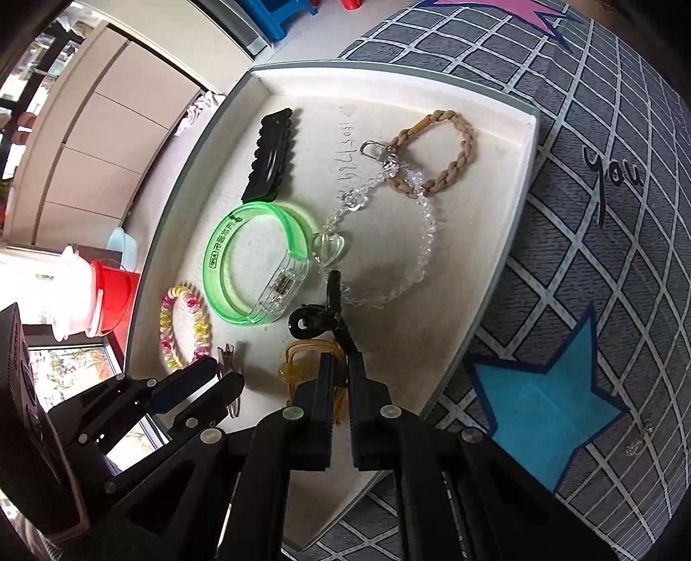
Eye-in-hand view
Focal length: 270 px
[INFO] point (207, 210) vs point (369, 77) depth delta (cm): 6
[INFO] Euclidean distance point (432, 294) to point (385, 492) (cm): 13
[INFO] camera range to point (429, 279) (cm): 13
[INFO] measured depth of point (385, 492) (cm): 13
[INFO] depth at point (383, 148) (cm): 14
